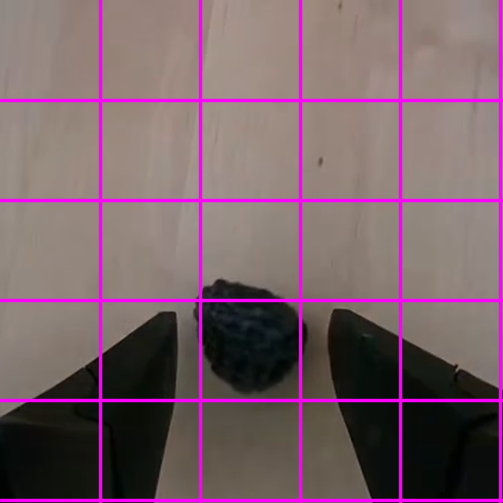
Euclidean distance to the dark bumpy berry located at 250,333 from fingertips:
0.9 centimeters
